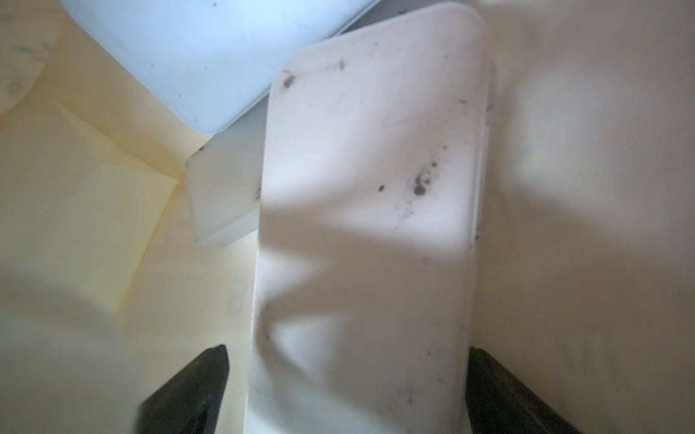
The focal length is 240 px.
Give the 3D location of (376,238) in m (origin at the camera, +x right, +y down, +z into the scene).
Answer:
(0.011, 0.005, 0.083)

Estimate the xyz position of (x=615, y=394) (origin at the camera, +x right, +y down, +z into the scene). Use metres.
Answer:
(0.092, 0.054, 0.082)

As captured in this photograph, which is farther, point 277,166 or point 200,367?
point 277,166

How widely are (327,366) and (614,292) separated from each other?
0.336 feet

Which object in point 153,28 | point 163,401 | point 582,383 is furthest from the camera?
point 153,28

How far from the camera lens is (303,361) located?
0.311 feet

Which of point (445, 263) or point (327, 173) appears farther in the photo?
point (327, 173)

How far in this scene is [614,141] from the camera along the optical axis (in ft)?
0.275

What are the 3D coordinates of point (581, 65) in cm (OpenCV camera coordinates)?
(8.8, -5.5, 9.0)

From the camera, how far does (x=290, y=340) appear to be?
0.098 meters

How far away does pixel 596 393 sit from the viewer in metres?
0.084

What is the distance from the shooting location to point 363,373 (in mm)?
84

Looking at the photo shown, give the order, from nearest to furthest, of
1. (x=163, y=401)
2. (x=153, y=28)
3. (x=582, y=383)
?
1. (x=163, y=401)
2. (x=582, y=383)
3. (x=153, y=28)

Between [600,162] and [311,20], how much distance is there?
12.5 centimetres

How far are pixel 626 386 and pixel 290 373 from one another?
117 millimetres

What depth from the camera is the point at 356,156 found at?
3.47 inches

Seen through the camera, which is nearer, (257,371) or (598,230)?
(598,230)

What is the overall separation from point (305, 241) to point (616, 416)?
0.396 ft

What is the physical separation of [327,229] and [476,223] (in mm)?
50

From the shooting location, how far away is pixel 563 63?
9.2cm

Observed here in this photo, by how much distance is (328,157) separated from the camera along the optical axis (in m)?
0.093

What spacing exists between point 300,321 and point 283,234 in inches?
1.31

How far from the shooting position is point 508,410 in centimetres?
6.8
